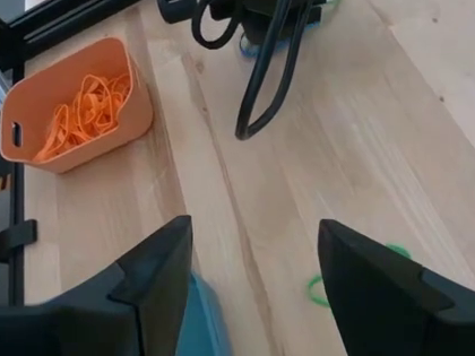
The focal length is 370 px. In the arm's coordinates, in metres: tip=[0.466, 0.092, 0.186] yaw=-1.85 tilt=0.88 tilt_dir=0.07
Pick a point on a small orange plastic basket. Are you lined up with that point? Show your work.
Small orange plastic basket: pixel (48, 90)
Going straight down, the gripper lands at: (337, 298)
Offset right in the picture ~ -0.277 m
Offset up in the picture ~ 0.226 m
Picture right, in the arm's axes = (cos(yaw), sin(yaw)) = (cos(-1.85), sin(-1.85)) = (-0.276, -0.961)
Picture up, in the arm's axes = (-sin(yaw), cos(yaw)) = (0.961, -0.276)
Move = offset right * picture right + offset up * picture up = -0.277 * (-0.276, -0.961) + 0.226 * (0.961, -0.276) = (0.294, 0.204) m
Goal = tip + move = (0.466, 0.092) + (0.294, 0.204) = (0.760, 0.296) m
Distance to move = sqrt(0.294**2 + 0.204**2) = 0.358 m
Lined up (within 0.02 m)? 0.358 >= 0.02, so no
